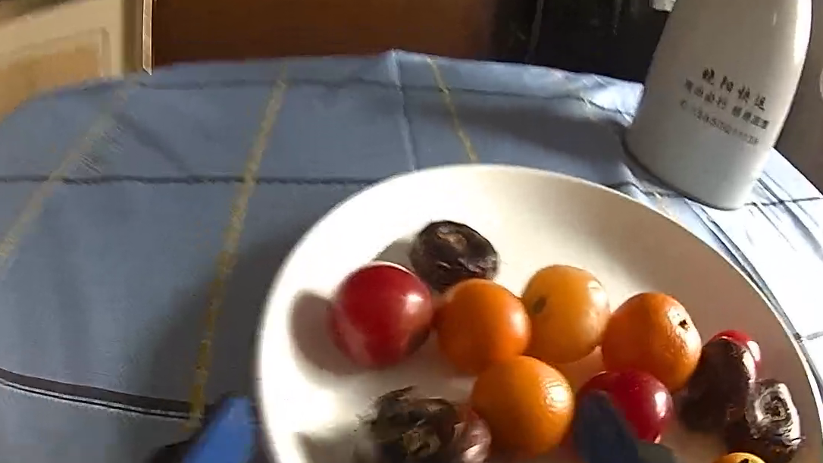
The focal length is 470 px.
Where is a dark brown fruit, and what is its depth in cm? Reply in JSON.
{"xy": [447, 254], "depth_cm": 20.9}
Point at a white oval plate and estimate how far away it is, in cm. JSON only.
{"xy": [539, 217], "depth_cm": 25.9}
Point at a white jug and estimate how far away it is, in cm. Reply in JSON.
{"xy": [724, 73], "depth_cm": 28.4}
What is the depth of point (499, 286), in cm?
17.9
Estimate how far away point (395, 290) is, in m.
0.167
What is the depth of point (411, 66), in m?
0.465
